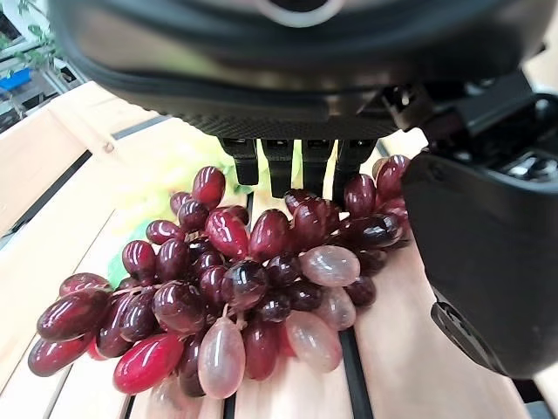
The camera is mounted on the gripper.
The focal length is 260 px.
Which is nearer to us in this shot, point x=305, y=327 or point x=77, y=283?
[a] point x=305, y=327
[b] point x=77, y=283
a
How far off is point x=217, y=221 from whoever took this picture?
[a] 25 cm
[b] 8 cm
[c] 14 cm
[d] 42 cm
c
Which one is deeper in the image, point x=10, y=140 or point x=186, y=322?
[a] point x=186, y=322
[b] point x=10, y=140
b
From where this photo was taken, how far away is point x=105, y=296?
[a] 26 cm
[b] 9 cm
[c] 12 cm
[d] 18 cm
c
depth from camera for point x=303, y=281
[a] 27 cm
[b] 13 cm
b
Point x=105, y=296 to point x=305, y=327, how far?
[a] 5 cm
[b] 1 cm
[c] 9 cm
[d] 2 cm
c
